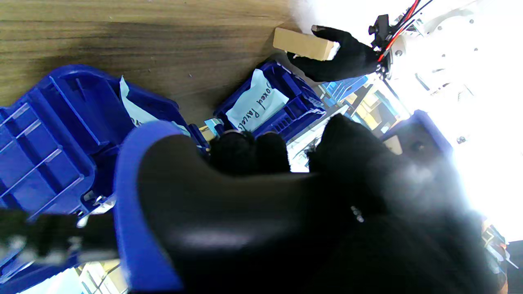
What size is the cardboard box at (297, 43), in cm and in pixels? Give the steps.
Actual size ≈ 11.9 cm
Edge pixels: (274, 38), (336, 52)
Apparent size = √((336 − 274)² + (52 − 38)²) = 64 px
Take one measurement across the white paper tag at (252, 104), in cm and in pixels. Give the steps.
Actual size ≈ 12.5 cm
Edge pixels: (232, 124), (271, 86)
Apparent size = √((271 − 232)² + (124 − 86)²) = 54 px
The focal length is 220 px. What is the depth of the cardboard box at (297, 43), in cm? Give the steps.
Distance from the camera = focal length × actual size ÷ apparent size = 220 × 11.9 ÷ 64 = 40.9 cm
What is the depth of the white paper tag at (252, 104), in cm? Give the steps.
Distance from the camera = focal length × actual size ÷ apparent size = 220 × 12.5 ÷ 54 = 50.9 cm
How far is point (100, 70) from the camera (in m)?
0.233
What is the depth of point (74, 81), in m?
0.214
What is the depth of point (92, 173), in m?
0.172
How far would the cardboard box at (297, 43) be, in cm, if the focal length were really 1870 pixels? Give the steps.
Distance from the camera = focal length × actual size ÷ apparent size = 1870 × 11.9 ÷ 64 = 347.7 cm
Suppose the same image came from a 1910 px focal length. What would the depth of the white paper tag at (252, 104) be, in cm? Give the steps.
Distance from the camera = focal length × actual size ÷ apparent size = 1910 × 12.5 ÷ 54 = 442.1 cm
